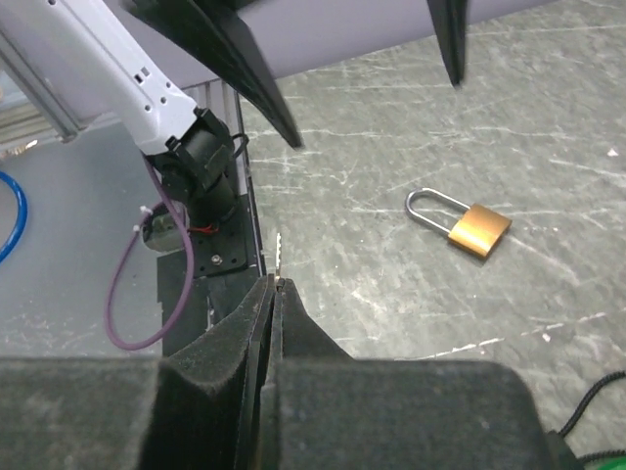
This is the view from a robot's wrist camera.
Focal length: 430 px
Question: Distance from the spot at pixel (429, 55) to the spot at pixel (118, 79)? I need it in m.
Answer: roughly 0.492m

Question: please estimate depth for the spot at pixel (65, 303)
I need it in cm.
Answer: roughly 51.7cm

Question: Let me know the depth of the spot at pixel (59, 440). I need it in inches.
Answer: roughly 1.1in

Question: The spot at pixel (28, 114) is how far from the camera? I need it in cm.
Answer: roughly 78.0cm

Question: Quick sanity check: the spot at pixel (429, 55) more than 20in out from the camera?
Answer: yes

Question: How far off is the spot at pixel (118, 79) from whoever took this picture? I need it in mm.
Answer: roughly 378mm

